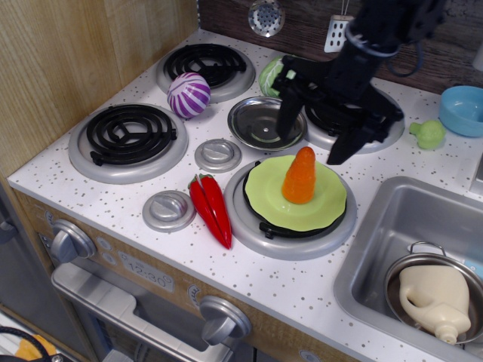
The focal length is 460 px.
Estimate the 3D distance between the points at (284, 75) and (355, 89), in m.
0.06
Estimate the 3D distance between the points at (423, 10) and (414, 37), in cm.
2.5
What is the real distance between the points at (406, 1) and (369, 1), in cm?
2.4
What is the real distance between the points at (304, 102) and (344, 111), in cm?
3.2
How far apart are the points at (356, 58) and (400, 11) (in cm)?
4.5
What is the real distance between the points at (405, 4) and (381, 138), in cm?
11.1
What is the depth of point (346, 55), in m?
0.32
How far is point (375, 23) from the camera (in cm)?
30.1
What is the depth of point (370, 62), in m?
0.32
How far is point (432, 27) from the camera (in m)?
0.31
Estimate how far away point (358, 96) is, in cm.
34.1
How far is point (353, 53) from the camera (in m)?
0.32
